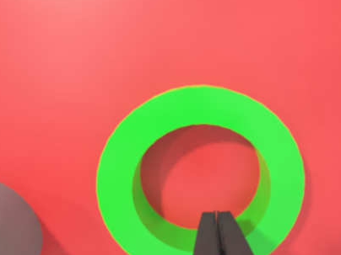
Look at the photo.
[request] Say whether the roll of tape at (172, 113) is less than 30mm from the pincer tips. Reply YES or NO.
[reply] NO
